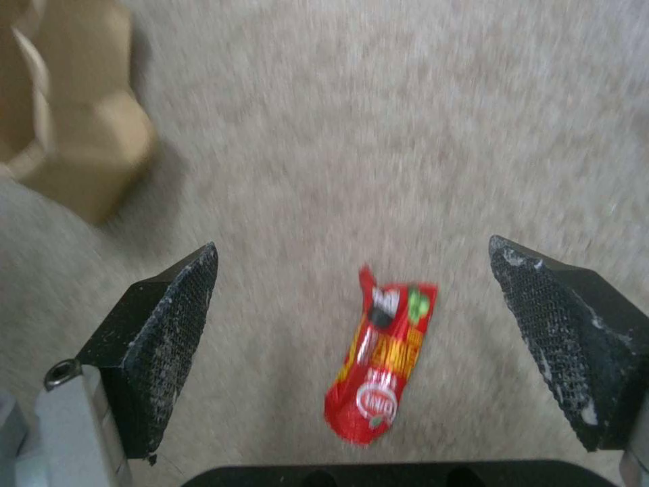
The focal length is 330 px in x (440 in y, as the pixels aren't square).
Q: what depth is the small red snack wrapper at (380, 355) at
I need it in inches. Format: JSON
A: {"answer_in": 6.6}
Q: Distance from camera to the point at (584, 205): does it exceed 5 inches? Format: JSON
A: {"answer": true}
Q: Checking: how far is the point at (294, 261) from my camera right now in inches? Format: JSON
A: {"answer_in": 7.9}
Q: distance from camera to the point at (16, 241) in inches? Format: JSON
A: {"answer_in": 8.3}
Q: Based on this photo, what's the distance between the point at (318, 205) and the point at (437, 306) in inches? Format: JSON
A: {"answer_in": 3.4}
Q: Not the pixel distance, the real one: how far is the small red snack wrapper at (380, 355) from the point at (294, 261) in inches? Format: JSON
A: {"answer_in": 2.7}
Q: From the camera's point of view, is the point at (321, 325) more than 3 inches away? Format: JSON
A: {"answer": true}
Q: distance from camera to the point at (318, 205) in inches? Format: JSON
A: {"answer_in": 8.4}
